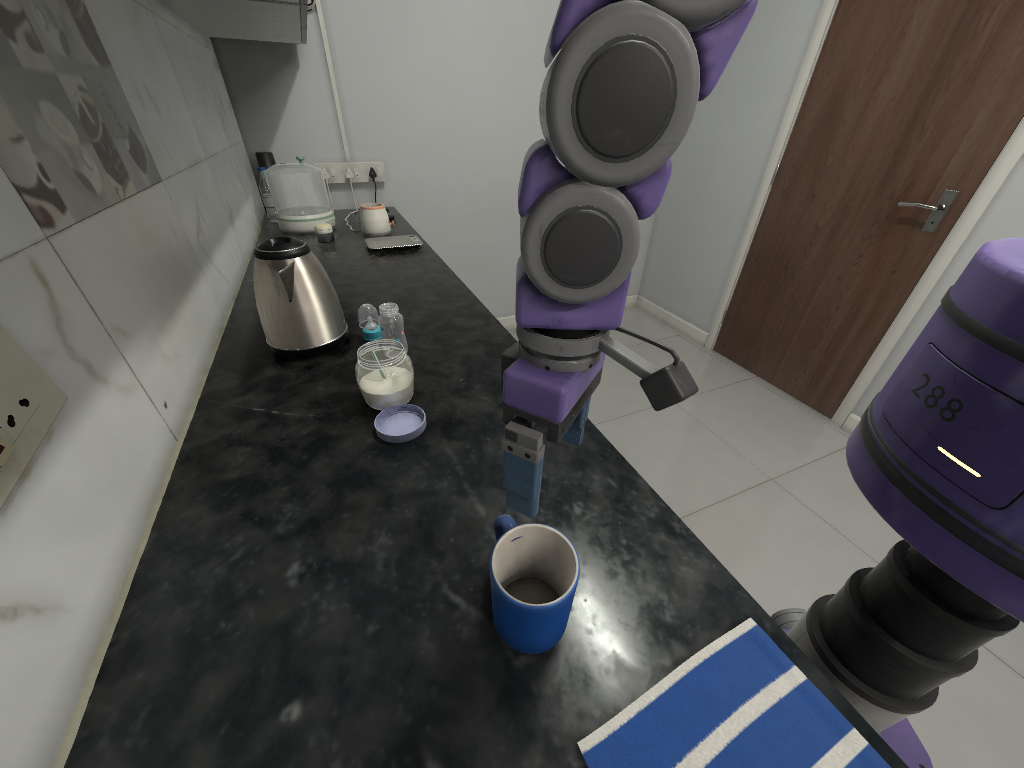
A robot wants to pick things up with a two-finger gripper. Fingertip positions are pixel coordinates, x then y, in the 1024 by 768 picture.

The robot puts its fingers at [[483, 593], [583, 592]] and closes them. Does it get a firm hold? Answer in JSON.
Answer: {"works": true}

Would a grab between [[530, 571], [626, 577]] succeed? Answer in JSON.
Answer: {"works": false, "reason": "blocked"}

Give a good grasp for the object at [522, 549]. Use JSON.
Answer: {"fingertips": [[483, 591], [582, 590]]}

